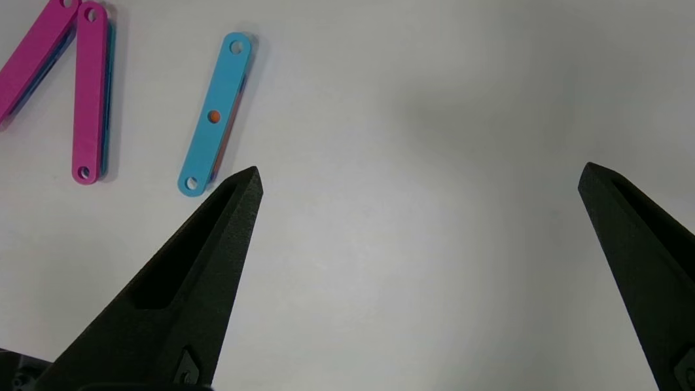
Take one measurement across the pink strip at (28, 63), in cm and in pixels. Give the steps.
Actual size ≈ 2.2 cm
Edges: (13, 53), (39, 71)
Apparent size = √((39 − 13)² + (71 − 53)²) = 32 px
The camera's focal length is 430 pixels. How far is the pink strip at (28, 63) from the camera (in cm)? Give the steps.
Depth = focal length × actual size / apparent size = 430 × 2.2 / 32 = 29.6 cm
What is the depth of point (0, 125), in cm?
32.2
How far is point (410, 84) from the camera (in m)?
0.296
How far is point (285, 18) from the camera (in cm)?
29.8
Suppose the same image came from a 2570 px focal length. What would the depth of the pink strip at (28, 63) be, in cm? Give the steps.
Depth = focal length × actual size / apparent size = 2570 × 2.2 / 32 = 176.7 cm
